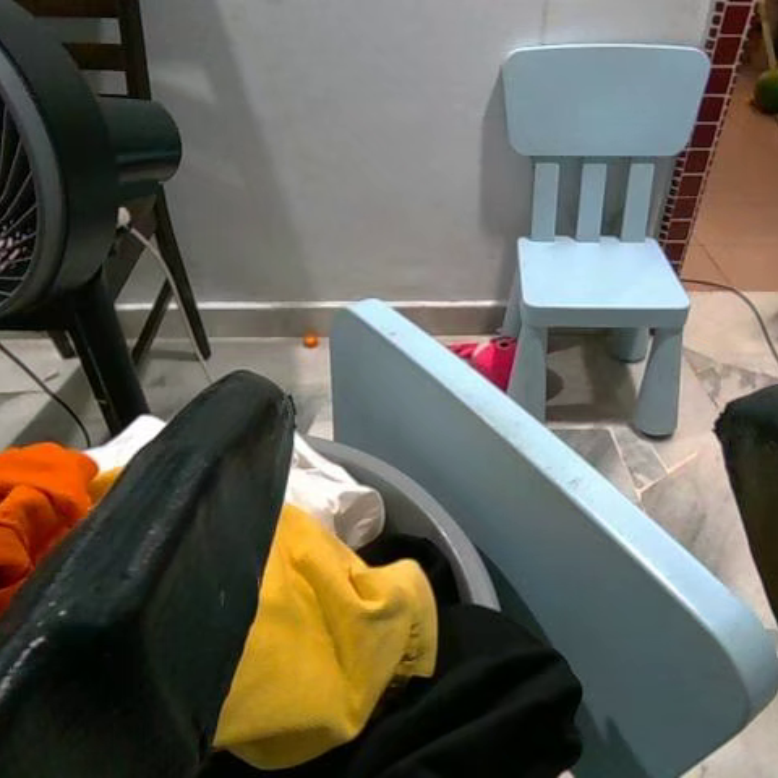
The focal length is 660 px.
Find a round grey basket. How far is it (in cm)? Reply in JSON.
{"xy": [415, 514], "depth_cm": 41.9}
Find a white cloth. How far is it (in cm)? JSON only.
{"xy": [350, 509], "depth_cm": 37.3}
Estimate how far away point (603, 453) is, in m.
1.277
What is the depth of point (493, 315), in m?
1.524
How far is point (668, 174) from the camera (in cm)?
130.5
